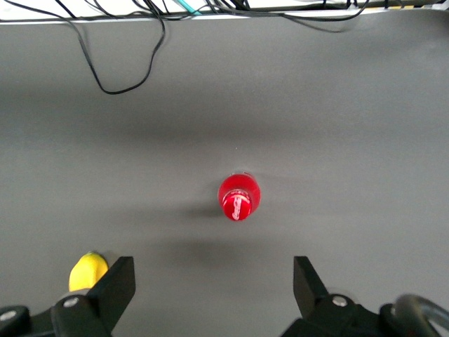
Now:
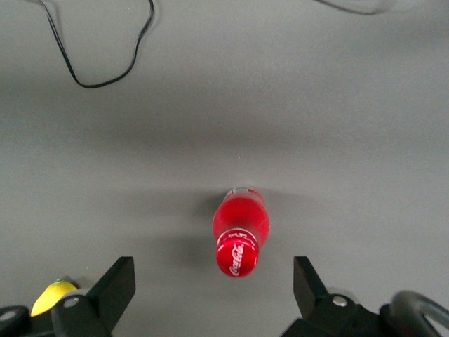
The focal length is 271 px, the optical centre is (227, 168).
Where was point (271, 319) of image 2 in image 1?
[266, 281]
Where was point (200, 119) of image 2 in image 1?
[204, 118]
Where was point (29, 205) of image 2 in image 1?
[61, 192]
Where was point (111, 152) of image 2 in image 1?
[130, 146]
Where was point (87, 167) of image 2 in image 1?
[110, 159]
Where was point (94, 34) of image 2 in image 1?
[116, 51]
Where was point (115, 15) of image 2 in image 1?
[133, 35]
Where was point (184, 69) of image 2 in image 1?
[190, 78]
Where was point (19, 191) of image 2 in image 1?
[53, 180]
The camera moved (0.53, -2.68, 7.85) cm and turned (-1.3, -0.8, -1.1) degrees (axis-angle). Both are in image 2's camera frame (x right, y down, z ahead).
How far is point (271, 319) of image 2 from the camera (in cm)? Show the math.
In image 1: (266, 281)
Lens distortion: small
Corrected for the turn = (266, 281) rotated by (1.3, 0.8, 1.1) degrees = (267, 275)
Parallax in y = 275 - 319 = -44 px
Pixels from centre = 275 - 168 = 107 px
Depth = (focal length * move down - pixels from centre * move ahead) / parallax = (271 * (-2.68) - 107 * 7.85) / (-44) = (-726.28 - 839.95) / (-44) = -1566.23 / (-44) = 35.6 cm
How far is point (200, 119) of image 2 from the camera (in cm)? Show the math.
In image 1: (204, 118)
Lens distortion: small
Corrected for the turn = (204, 118) rotated by (1.3, 0.8, 1.1) degrees = (209, 111)
Parallax in x = 209 - 200 = 9 px, too small to triangulate
Estimated depth ≈ 34.7 cm
